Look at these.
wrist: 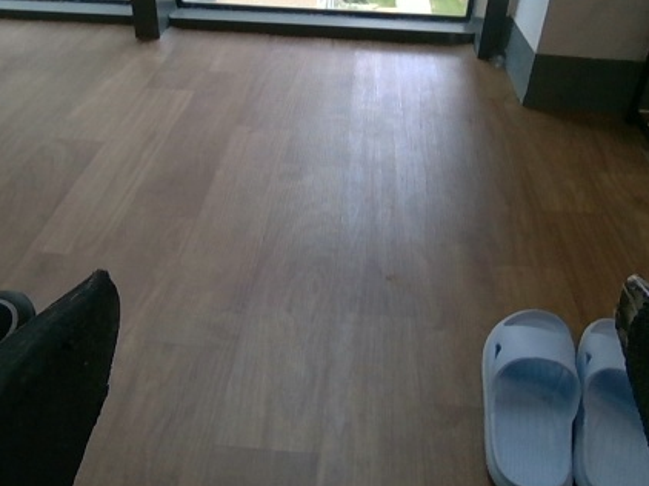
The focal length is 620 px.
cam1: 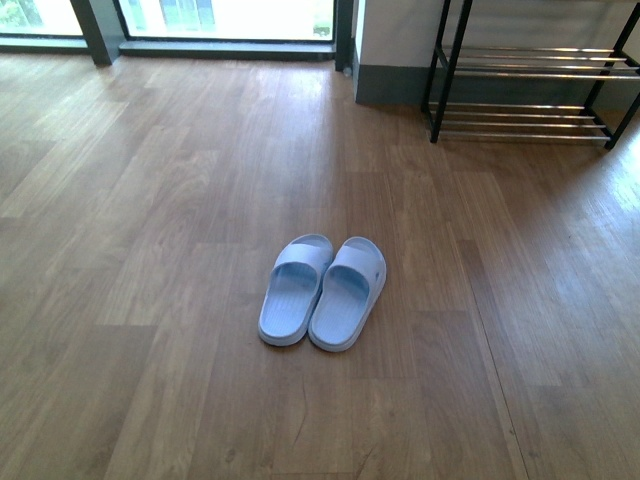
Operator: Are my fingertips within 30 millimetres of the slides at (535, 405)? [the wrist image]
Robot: no
